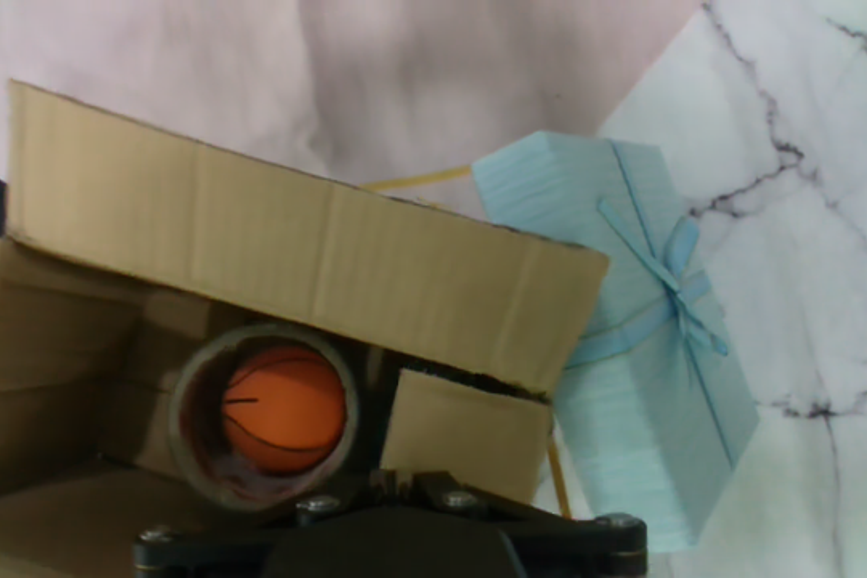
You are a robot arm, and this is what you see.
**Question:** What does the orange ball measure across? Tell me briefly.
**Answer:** Somewhere near 5.5 centimetres.

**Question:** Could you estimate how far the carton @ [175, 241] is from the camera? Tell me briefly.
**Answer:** The carton @ [175, 241] sits about 24.4 centimetres away.

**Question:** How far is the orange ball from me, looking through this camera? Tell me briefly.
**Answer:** Roughly 33.5 centimetres from the viewpoint.

